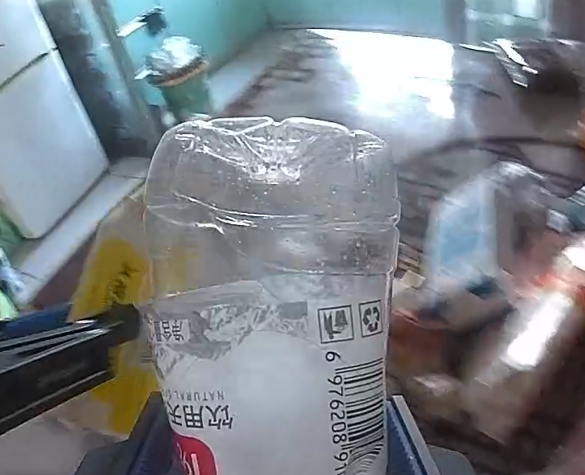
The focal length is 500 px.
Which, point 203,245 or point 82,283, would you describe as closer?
point 203,245

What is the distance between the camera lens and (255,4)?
2.778 m

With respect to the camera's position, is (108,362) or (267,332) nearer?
(267,332)

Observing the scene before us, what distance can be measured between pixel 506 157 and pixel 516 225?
12.7 centimetres

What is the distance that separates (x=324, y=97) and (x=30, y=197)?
155.5cm

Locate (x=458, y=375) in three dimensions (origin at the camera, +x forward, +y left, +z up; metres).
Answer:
(0.273, -0.099, -0.080)

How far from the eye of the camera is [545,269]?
0.305 m

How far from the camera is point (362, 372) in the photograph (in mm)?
98

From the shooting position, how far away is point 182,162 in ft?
0.333

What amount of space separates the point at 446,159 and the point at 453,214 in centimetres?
13.9

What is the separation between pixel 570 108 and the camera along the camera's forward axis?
507 mm

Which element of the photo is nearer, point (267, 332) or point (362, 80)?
point (267, 332)

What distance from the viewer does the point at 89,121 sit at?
81.06 inches

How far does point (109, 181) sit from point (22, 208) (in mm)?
408

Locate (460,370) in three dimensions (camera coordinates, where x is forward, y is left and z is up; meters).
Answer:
(0.276, -0.101, -0.078)

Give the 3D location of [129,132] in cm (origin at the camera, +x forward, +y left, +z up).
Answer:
(207.2, 71.4, 47.6)

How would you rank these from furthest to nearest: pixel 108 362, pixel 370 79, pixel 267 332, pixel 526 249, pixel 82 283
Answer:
pixel 370 79 > pixel 526 249 > pixel 82 283 > pixel 108 362 > pixel 267 332

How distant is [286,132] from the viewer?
10.5 centimetres

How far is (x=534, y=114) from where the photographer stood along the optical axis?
50.5cm

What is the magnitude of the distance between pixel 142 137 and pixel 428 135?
5.809 ft

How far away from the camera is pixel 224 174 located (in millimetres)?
100

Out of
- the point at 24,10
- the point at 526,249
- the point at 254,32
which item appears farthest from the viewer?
the point at 254,32

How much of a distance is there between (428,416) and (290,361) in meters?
0.219
